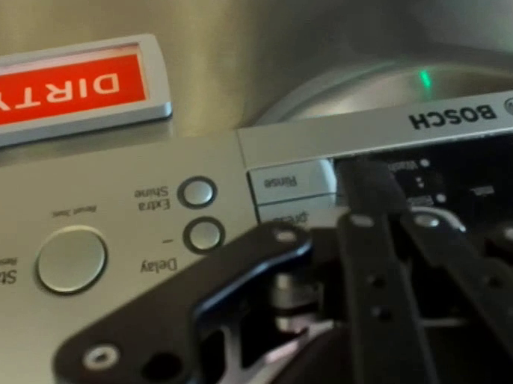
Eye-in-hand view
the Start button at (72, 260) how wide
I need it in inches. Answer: 0.9 inches
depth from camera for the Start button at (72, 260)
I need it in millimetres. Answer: 170 millimetres
